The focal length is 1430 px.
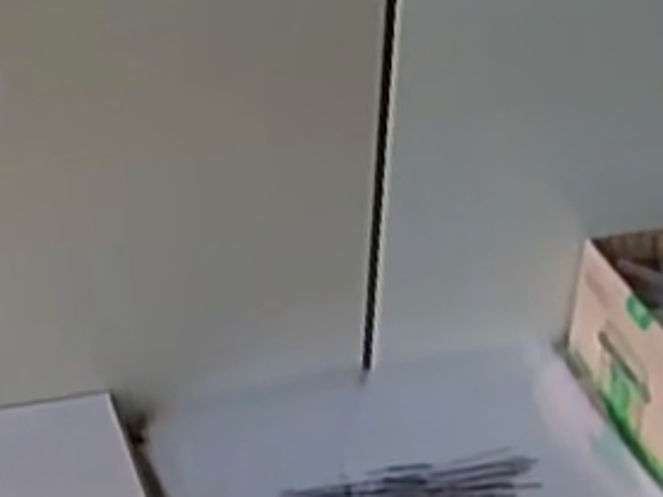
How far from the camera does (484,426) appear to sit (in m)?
0.693

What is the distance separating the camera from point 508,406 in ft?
2.323

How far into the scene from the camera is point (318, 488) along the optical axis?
25.36 inches

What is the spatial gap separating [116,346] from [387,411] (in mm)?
140

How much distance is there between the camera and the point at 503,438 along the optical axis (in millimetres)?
683

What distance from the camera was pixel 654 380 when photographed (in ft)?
2.175

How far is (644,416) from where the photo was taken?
67.4 centimetres

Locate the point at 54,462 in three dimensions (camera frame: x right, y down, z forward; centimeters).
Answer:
(-12.4, 9.6, 62.9)

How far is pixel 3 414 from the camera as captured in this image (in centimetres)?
65.2

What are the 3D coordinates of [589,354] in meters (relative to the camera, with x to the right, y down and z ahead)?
(0.123, 0.052, 0.720)

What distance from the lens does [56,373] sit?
70.6 centimetres

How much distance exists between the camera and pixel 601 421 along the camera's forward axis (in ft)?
2.324

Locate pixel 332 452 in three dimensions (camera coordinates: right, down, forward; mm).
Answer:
(0, 94, 665)
